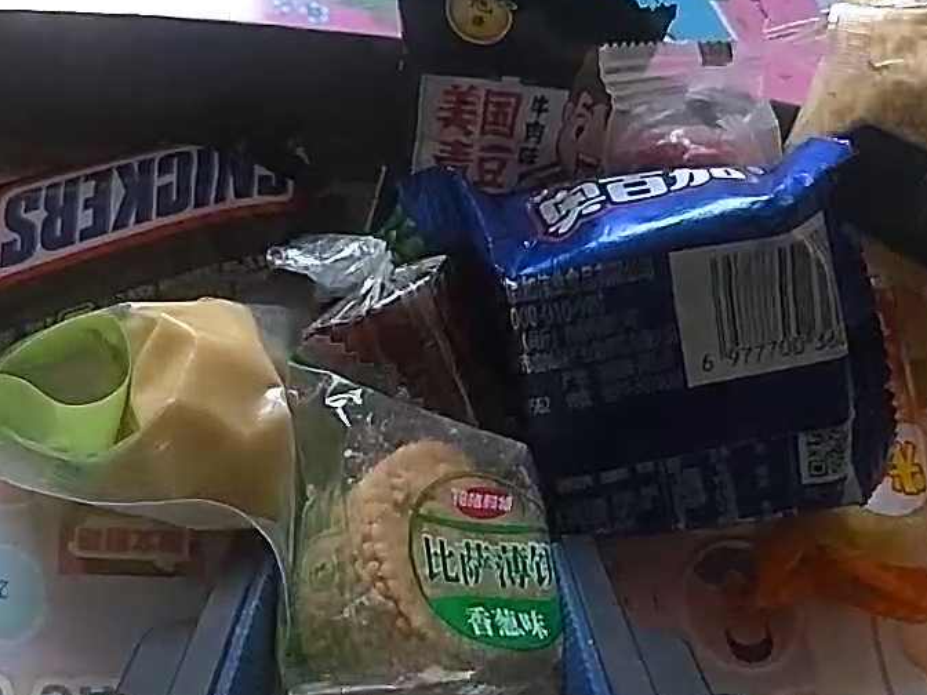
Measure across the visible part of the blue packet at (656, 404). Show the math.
Physical span ≈ 5.5 cm
Endpoints: (635, 173), (668, 530)
Apparent span = √((668 − 635)² + (530 − 173)²) = 359 px
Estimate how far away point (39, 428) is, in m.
0.107
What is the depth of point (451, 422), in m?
0.118
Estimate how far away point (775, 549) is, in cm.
14.6
